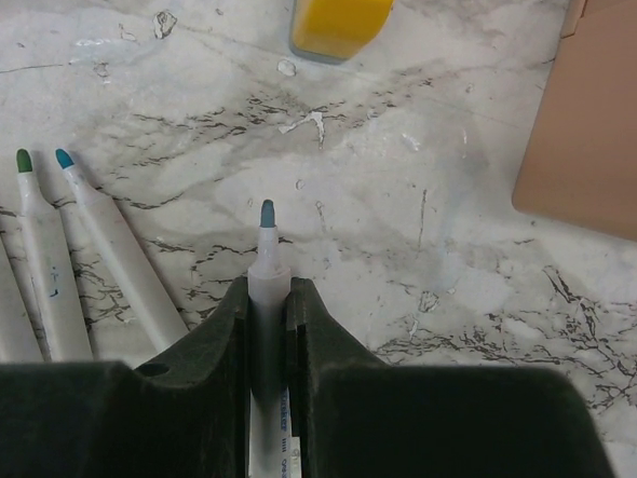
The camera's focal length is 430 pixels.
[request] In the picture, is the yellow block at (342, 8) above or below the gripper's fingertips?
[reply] Above
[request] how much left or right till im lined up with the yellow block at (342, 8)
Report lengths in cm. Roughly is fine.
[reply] Right by 2 centimetres
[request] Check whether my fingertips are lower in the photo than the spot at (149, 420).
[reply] No
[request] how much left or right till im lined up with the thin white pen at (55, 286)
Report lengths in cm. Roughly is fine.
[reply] Left by 7 centimetres
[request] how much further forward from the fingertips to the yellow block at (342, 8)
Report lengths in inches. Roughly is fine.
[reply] 1 inch
